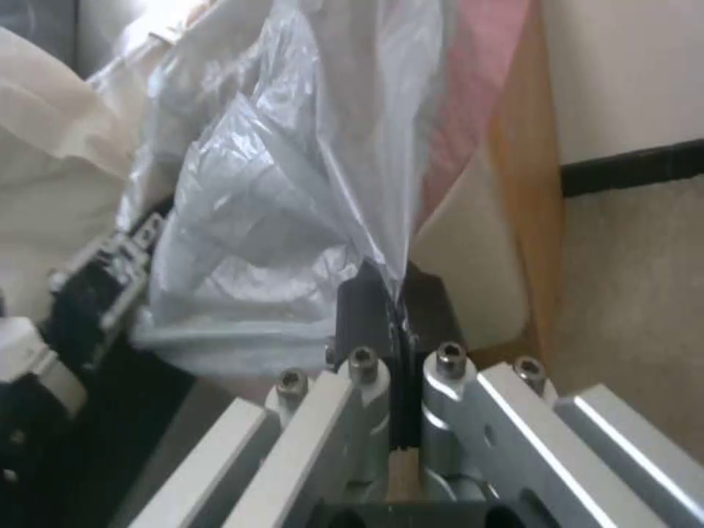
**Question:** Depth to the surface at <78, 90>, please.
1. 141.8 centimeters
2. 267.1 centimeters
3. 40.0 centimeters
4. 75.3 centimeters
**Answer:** 3.

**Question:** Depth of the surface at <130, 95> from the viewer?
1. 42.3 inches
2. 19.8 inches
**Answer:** 2.

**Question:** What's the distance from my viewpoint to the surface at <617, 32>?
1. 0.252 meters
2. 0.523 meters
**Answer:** 2.

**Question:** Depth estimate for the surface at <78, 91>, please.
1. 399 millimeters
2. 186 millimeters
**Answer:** 1.

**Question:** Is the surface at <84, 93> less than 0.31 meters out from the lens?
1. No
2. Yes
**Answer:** 1.

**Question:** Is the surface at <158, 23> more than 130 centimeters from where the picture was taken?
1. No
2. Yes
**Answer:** 1.

